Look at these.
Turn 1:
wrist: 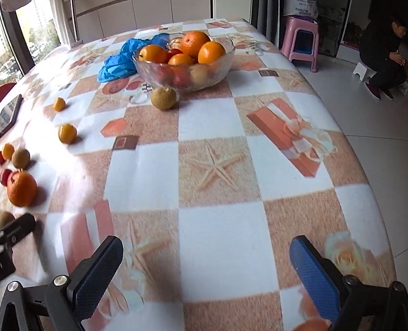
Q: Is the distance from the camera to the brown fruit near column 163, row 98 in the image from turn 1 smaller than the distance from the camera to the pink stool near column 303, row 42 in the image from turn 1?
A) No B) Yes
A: B)
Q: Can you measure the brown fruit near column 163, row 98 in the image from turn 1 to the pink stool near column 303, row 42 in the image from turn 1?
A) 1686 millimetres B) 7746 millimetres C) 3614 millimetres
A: A)
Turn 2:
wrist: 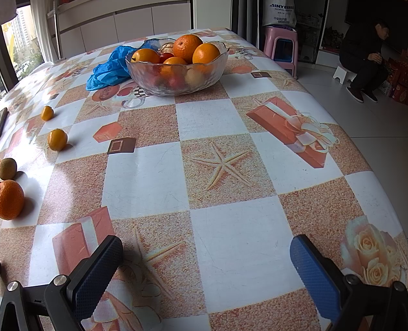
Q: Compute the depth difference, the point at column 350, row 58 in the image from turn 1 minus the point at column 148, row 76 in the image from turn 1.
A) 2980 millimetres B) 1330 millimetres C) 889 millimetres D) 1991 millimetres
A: B)
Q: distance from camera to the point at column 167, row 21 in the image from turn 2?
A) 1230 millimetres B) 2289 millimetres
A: A)
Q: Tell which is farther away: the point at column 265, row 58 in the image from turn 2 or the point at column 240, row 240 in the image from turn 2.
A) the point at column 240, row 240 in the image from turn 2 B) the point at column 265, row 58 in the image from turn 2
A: B)
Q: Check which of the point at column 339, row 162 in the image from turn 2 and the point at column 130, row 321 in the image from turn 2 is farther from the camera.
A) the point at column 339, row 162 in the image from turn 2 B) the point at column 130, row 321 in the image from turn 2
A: A)
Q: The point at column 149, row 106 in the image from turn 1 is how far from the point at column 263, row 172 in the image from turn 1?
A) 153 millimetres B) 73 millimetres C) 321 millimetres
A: A)
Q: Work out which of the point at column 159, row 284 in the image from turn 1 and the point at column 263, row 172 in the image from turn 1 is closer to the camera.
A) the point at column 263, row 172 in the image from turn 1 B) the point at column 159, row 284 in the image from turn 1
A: B)
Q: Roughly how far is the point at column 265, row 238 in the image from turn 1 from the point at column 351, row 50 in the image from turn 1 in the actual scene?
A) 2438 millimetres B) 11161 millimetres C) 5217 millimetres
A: A)
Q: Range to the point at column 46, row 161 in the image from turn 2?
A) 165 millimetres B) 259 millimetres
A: A)
